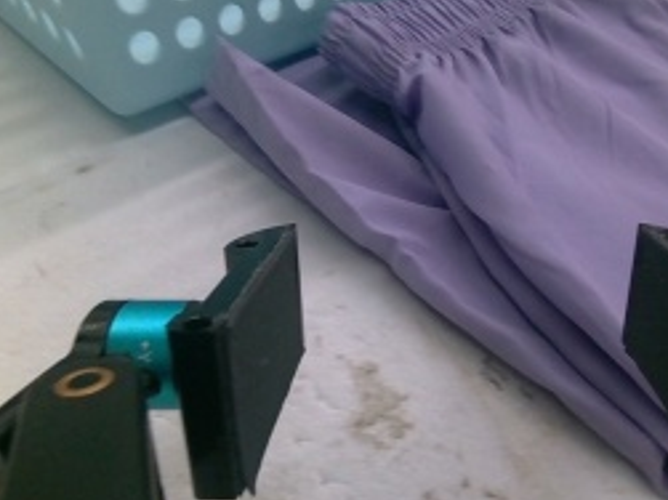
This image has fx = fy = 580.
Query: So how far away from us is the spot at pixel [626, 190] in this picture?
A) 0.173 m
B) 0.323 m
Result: A
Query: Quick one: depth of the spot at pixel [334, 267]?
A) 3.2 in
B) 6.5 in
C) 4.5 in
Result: B
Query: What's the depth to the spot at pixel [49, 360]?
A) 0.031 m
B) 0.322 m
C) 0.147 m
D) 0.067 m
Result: C
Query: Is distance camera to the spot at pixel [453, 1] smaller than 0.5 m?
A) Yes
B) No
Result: A
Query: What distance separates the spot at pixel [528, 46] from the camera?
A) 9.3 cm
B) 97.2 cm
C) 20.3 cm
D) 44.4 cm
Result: C
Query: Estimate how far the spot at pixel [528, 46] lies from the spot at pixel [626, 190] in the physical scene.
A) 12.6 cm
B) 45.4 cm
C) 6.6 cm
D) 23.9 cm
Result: C
